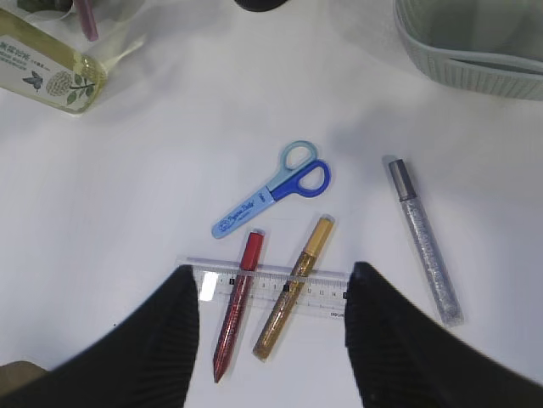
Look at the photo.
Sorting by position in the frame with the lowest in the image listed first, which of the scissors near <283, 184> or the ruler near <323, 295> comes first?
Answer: the ruler
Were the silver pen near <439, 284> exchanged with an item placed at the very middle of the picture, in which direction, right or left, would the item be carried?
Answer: right
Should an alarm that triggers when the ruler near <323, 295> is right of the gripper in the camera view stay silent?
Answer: no
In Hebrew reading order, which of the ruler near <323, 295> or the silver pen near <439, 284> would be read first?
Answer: the silver pen
